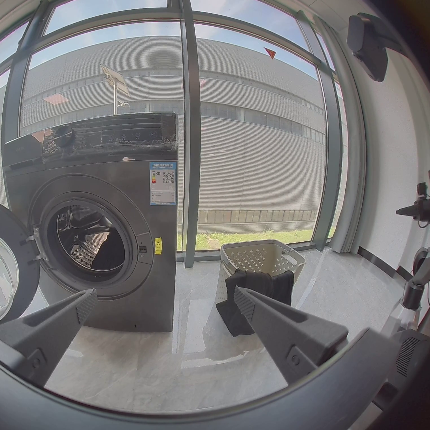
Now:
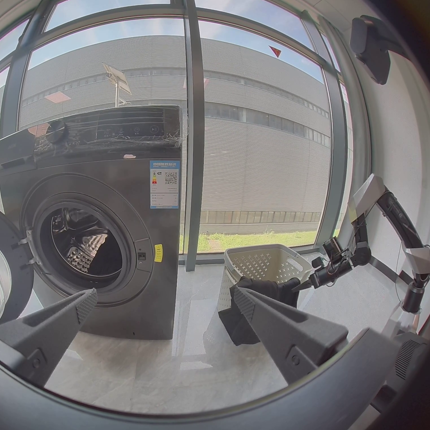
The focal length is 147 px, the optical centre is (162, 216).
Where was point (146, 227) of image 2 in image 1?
[147, 221]
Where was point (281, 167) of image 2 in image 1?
[276, 166]
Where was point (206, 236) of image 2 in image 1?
[205, 235]
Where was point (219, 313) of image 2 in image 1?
[217, 305]
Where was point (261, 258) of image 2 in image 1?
[257, 253]
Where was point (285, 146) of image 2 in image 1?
[280, 146]
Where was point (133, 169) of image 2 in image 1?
[133, 170]
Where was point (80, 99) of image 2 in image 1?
[80, 102]
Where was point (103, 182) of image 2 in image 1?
[107, 182]
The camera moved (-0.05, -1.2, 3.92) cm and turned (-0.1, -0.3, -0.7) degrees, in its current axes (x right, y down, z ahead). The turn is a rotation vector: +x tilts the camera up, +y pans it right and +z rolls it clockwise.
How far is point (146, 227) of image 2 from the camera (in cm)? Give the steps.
Same point in image 1: (147, 221)
Lens distortion: small
Without the rotation = (147, 221) rotated by (0.1, 0.3, 0.7) degrees = (148, 221)
Parallax in y = 221 - 227 = -6 px, too small to triangulate
Estimated depth ~ 36.1 cm
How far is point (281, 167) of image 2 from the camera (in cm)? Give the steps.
Same point in image 1: (276, 166)
Lens distortion: too large to triangulate
Estimated depth ~ 89.3 cm
